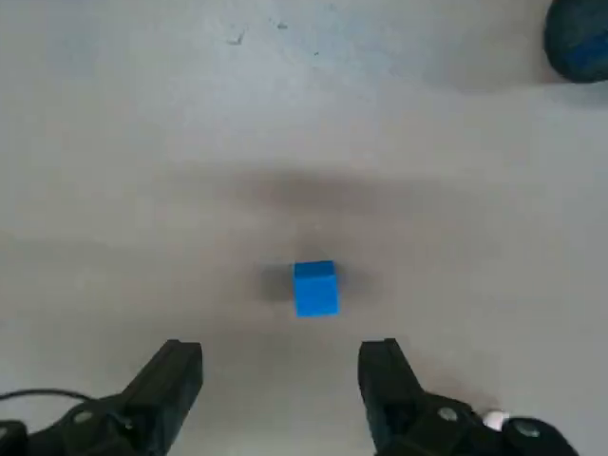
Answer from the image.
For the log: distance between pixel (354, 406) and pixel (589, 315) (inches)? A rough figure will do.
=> 10 inches
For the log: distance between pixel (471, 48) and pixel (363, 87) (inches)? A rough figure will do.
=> 3 inches
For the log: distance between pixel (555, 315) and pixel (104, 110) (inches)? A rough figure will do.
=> 17 inches
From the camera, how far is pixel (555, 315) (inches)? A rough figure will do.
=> 14 inches
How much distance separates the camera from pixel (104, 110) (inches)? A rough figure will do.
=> 11 inches
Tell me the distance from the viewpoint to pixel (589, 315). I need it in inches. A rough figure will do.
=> 14 inches
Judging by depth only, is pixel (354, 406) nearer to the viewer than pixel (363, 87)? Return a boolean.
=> false
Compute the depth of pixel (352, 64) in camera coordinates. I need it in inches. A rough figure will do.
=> 11 inches
